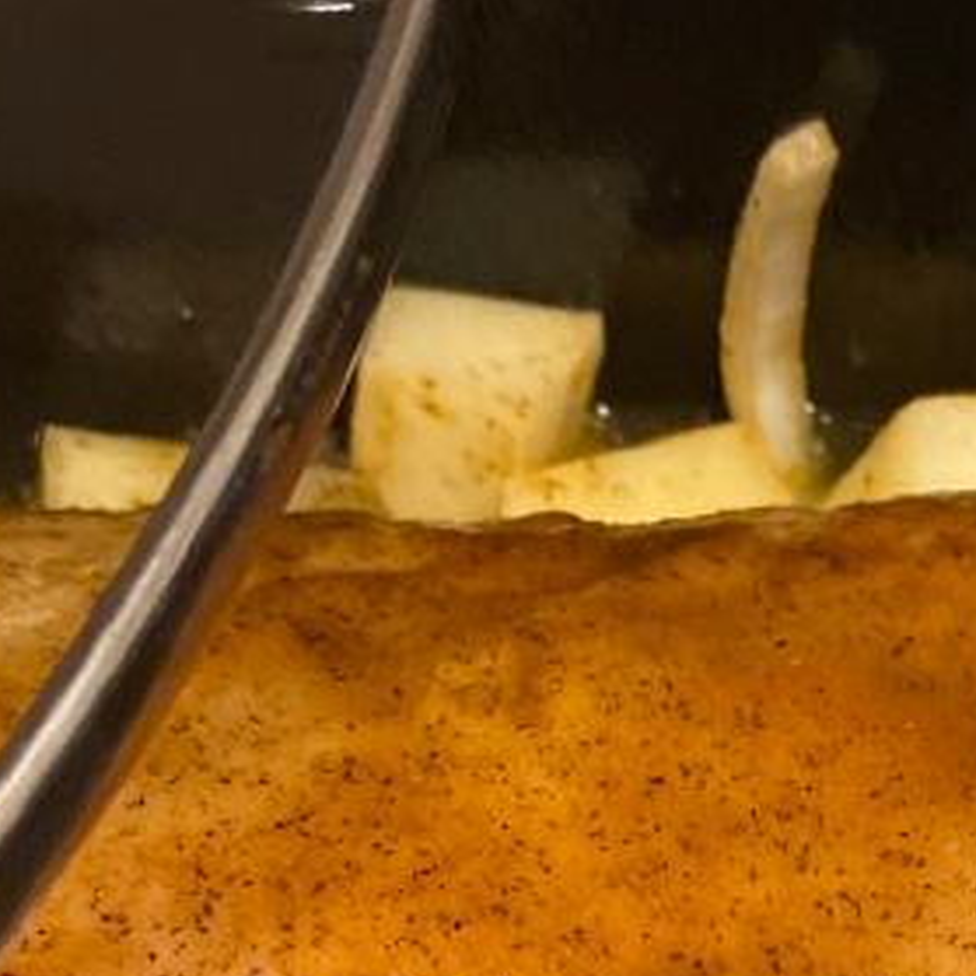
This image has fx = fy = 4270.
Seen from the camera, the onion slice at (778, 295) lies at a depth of 17.2 inches.
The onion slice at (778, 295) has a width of 0.4 inches.
